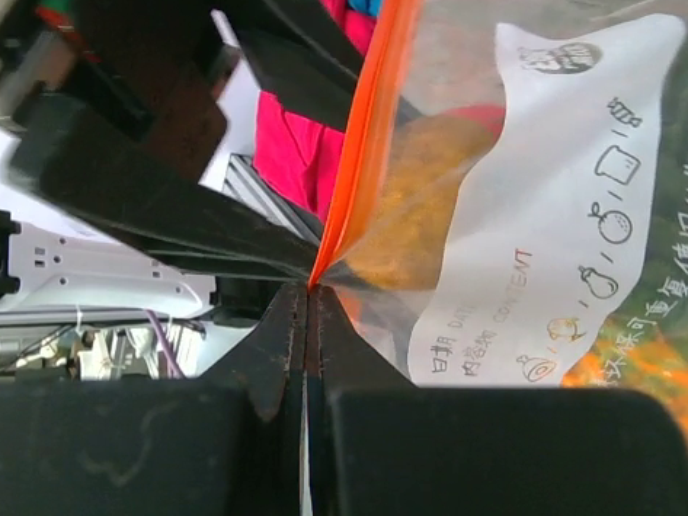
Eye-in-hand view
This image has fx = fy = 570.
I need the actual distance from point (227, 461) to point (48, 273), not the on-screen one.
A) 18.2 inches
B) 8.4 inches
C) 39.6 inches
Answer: A
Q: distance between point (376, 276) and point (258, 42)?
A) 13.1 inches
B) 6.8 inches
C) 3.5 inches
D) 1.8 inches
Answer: C
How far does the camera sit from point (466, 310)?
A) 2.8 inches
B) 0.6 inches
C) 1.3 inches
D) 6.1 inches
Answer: D
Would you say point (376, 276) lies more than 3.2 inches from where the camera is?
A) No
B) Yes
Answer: B
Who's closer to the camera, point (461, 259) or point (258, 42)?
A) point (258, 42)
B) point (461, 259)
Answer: B
